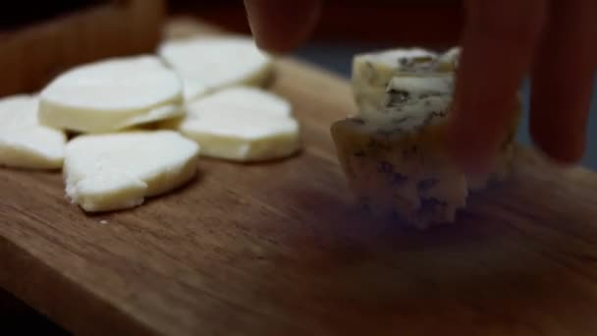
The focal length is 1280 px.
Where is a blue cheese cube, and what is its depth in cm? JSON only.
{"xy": [409, 139], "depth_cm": 40.4}
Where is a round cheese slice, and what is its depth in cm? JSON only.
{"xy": [112, 95], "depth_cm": 45.4}
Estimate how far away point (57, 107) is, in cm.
44.9
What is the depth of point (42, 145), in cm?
44.2
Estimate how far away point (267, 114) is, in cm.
47.8
